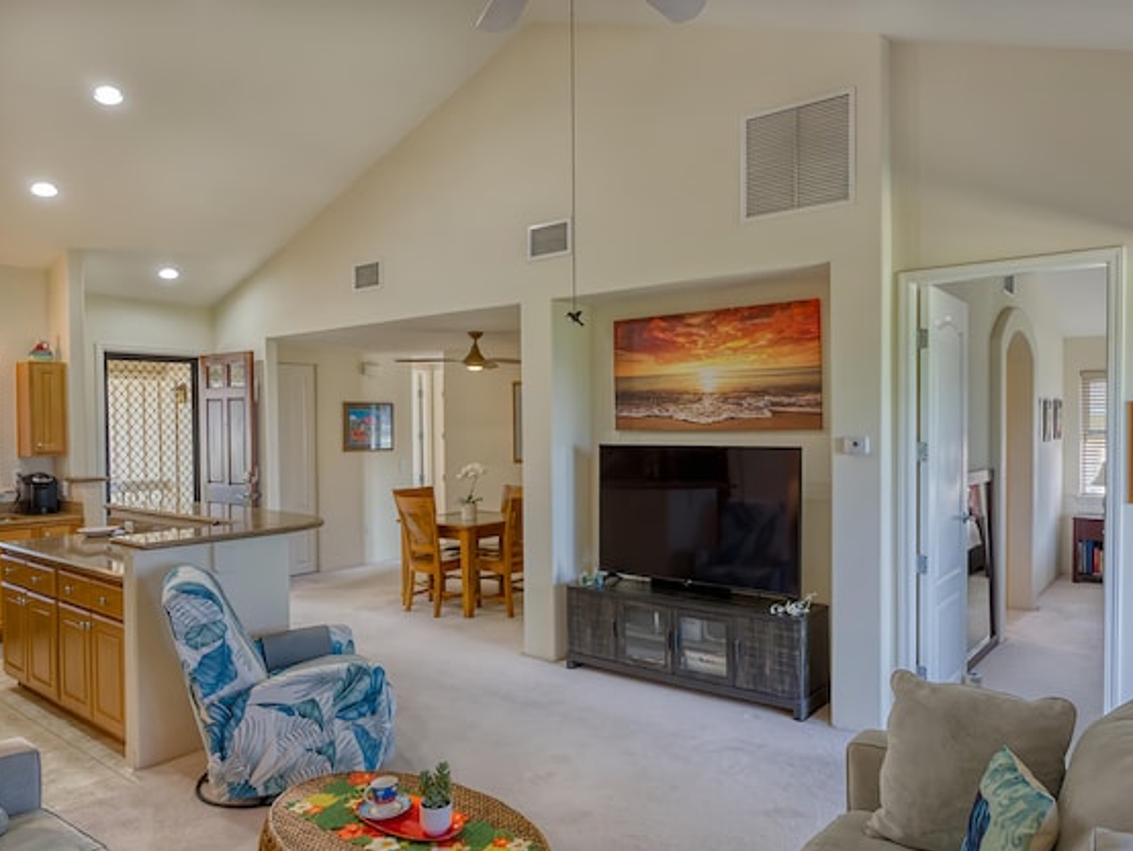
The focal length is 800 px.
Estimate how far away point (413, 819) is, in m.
2.277
